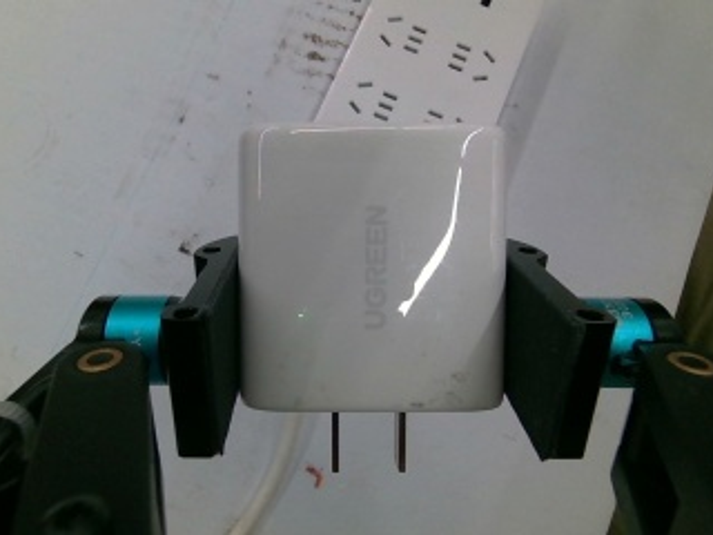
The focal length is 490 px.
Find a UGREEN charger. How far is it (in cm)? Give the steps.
Location: (370, 210)
Edges: (372, 128), (372, 409)
Span in the image = 409 - 128 = 281 px
Real span ≈ 5.3 cm
Depth = focal length × real span / span in the image = 490 × 5.3 / 281 = 9.2 cm
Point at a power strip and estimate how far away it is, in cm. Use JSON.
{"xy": [426, 70], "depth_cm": 25.2}
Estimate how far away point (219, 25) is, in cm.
28.8
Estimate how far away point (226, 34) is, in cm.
28.7
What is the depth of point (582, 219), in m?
0.269
